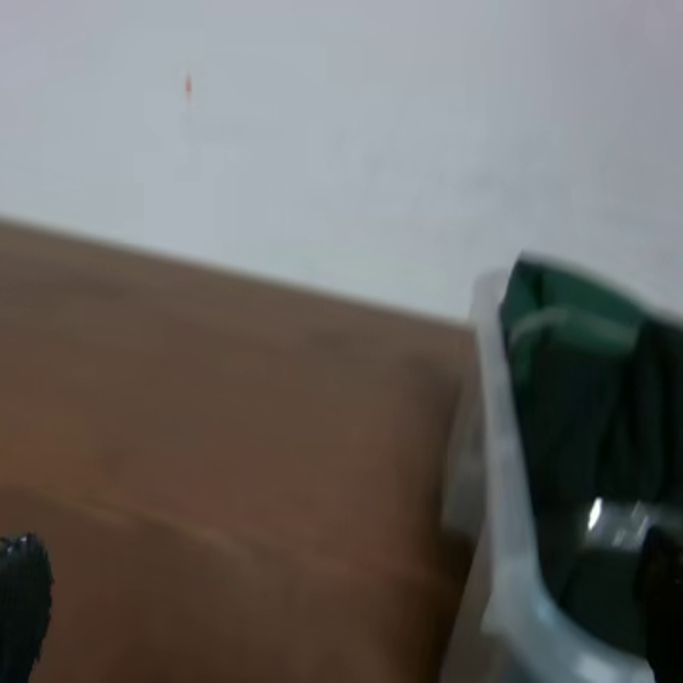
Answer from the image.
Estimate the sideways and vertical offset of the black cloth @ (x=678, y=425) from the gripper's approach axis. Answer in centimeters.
Shift 12.7 cm right and 5.3 cm down.
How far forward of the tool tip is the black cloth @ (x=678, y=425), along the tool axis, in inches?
4.6 in from the fingertips.
